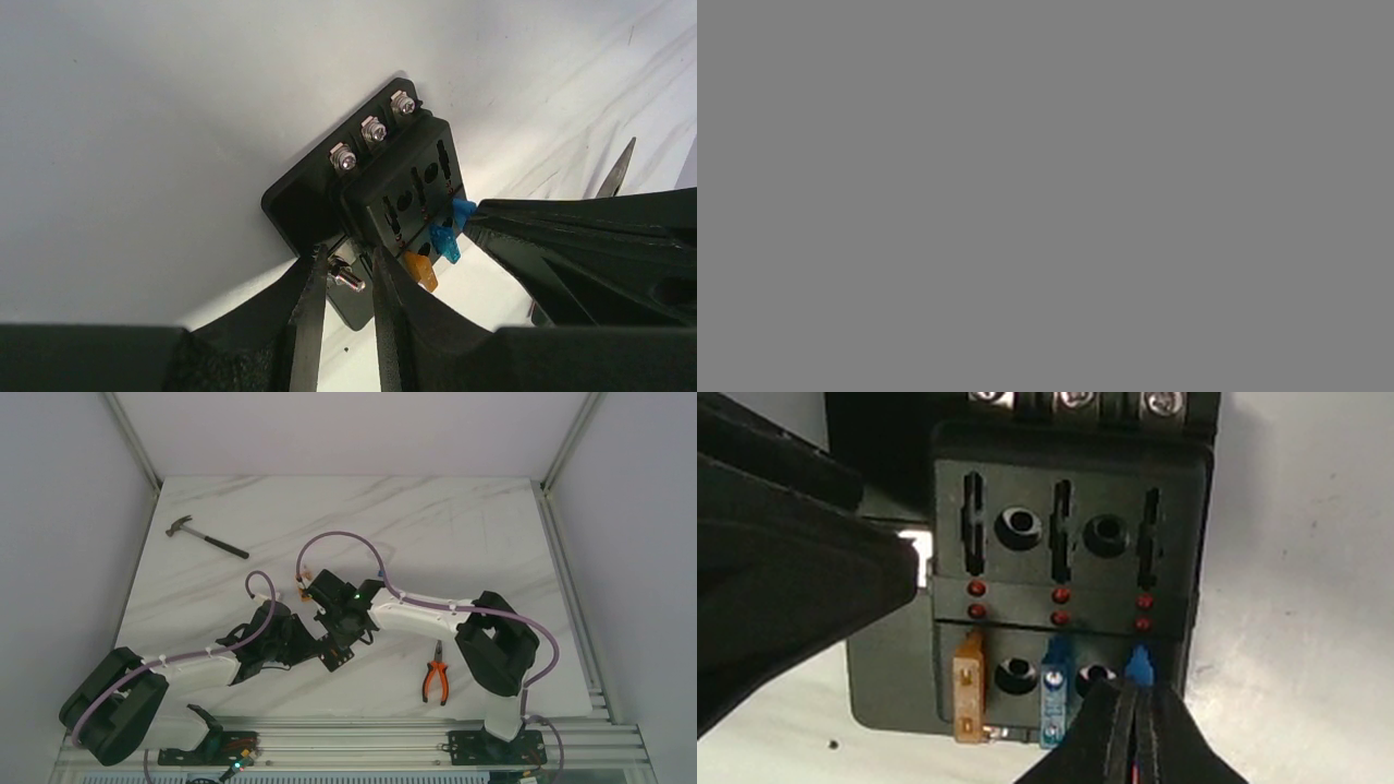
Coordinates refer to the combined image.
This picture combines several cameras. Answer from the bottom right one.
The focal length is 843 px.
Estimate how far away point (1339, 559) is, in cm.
16.1
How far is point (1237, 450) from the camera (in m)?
0.15
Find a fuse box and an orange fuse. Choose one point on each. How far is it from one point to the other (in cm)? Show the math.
Fuse box: at (1065, 557), depth ~ 14.5 cm
Orange fuse: at (969, 691), depth ~ 14.9 cm
Offset in the image plane ~ 2.9 cm
Depth offset = 14.9 - 14.5 = 0.4 cm
Total distance = sqrt(offset in the image plane**2 + depth offset**2) = sqrt(2.9**2 + 0.4**2) = 2.9 cm
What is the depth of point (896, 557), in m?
0.13
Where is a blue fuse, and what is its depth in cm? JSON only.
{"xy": [1057, 686], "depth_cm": 15.2}
